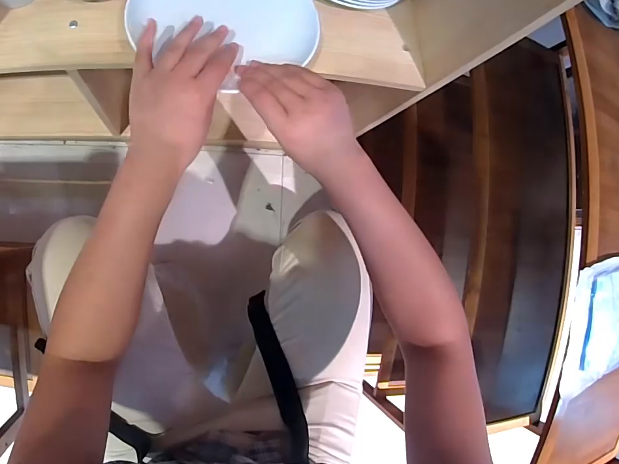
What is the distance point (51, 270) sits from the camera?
352 millimetres

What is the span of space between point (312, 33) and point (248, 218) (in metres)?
0.52

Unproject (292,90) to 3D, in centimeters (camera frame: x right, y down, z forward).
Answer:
(-1.1, -12.0, 32.6)

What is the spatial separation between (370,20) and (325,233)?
1.042 ft

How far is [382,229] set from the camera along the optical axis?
0.37 metres

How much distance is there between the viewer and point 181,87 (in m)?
0.29

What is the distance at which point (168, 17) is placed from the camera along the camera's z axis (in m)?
0.34

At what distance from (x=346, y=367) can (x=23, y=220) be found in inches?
27.93

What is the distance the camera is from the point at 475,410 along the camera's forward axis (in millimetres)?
314

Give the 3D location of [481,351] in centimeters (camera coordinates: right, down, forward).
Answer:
(25.2, 16.9, 51.6)

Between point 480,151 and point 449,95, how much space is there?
30.0 cm

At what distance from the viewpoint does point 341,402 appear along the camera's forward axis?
548 millimetres

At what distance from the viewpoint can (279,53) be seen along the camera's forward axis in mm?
379

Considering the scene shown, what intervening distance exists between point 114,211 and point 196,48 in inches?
6.37

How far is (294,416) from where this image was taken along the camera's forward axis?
49.0 centimetres

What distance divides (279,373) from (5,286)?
15.38 inches

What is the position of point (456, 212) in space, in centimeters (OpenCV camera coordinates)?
(28.7, -3.2, 73.7)

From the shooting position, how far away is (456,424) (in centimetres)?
29.7
